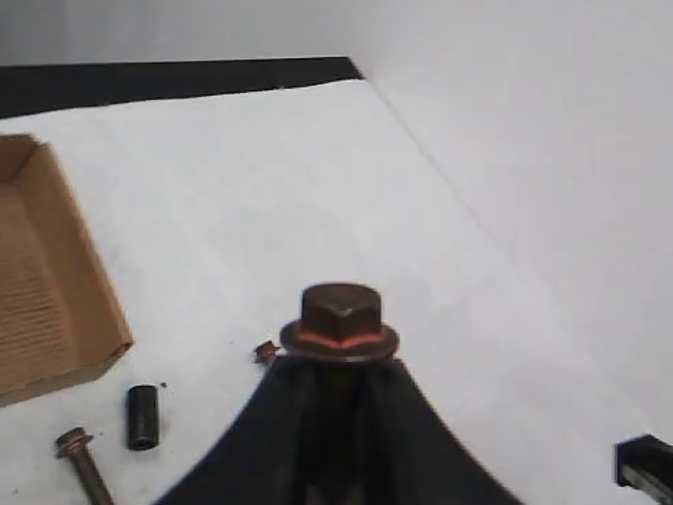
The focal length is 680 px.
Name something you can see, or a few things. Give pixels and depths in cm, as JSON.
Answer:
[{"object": "box", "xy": [52, 217], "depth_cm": 43.2}, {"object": "rust-red bolt", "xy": [340, 326], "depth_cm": 11.0}]

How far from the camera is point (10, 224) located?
17.14 inches

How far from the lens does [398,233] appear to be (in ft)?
2.237

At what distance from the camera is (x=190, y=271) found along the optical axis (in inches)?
19.79

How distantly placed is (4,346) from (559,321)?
567mm

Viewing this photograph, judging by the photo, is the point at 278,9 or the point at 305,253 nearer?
the point at 305,253

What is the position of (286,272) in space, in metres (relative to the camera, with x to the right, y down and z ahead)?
(-0.041, 0.016, 0.560)

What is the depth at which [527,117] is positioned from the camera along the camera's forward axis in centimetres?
71.3

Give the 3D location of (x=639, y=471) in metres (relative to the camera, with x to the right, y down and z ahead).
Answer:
(0.126, 0.091, 0.293)

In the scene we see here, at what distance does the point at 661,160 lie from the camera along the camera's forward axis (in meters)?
0.644

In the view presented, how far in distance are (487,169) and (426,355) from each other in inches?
10.15

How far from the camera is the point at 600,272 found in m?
0.713

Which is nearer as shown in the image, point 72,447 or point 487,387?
point 72,447

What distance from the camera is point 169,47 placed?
1.046m

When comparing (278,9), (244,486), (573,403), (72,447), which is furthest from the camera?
(278,9)

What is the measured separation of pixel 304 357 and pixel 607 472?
62.7 cm

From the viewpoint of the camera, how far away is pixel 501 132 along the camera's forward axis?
0.738 m

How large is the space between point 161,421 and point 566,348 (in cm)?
46.9
